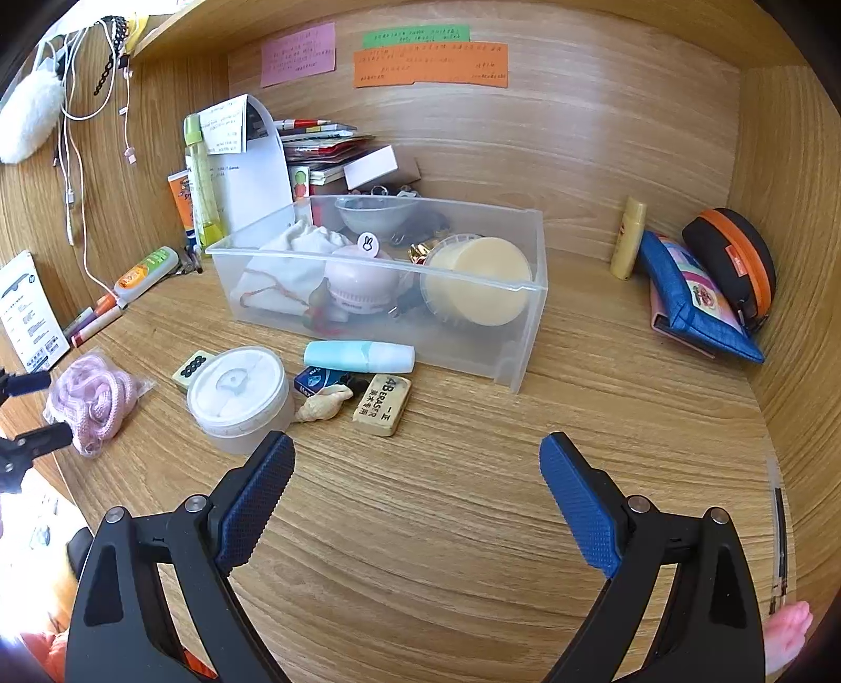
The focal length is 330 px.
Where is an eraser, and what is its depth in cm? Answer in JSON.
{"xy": [378, 413], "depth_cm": 17.7}
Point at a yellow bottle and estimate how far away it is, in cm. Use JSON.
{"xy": [632, 228], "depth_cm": 29.1}
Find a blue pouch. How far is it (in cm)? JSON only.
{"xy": [687, 285], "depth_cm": 20.6}
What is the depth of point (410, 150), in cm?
37.8
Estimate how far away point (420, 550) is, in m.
0.127
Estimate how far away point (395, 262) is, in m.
0.177
